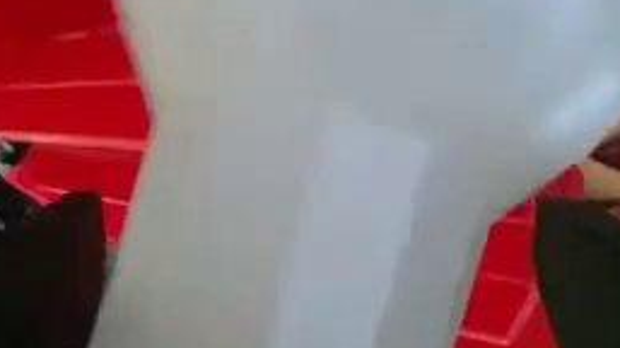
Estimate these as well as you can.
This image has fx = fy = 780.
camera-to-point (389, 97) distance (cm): 8.1
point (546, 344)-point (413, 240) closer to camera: point (413, 240)
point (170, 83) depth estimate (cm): 8.9
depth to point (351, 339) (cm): 7.9
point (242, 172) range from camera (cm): 8.1
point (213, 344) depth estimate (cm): 7.7
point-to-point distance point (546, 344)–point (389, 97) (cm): 48.9
